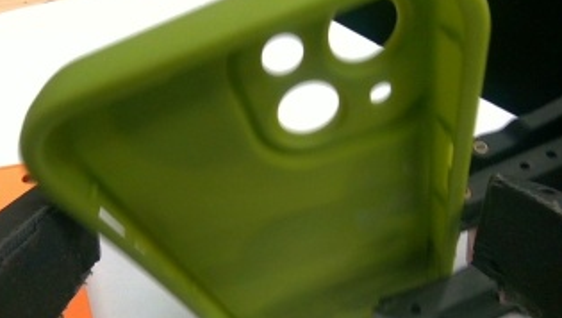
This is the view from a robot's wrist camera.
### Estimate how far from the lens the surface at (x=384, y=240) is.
12.5cm

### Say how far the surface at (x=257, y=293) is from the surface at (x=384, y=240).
4.6cm

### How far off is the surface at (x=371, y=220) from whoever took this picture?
11.9cm

